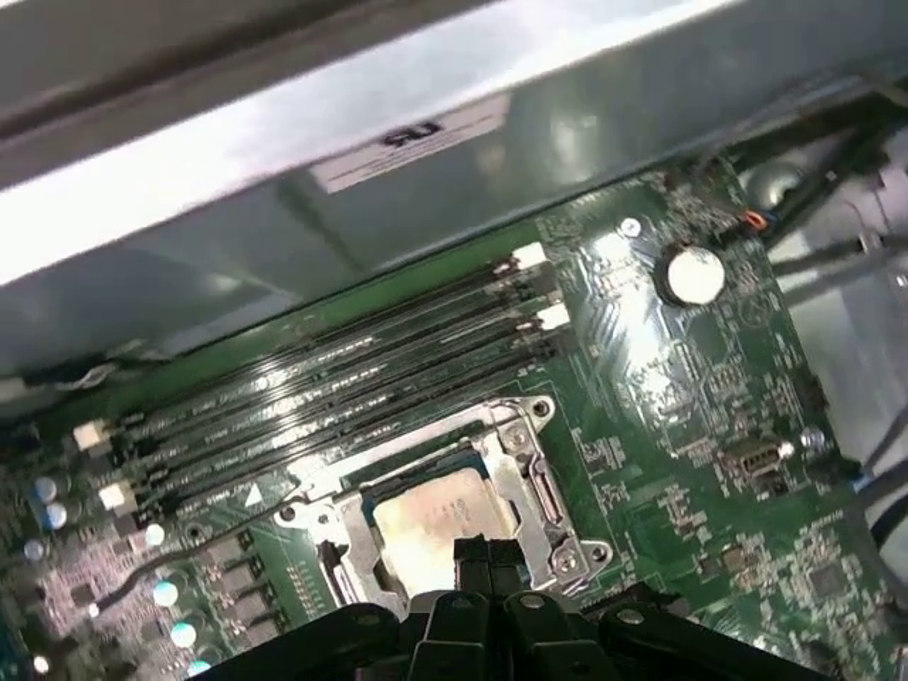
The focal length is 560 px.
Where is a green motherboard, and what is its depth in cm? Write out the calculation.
Pixel: (165, 546)
Opposite edges: (27, 425), (829, 425)
Span in pixels = 829 − 27 = 802 px
Physical span ≈ 28.4 cm
Distance from the camera = focal length × physical span ÷ span in pixels = 560 × 28.4 ÷ 802 = 19.8 cm
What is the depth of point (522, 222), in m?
0.196
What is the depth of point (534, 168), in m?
0.132
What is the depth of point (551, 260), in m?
0.197
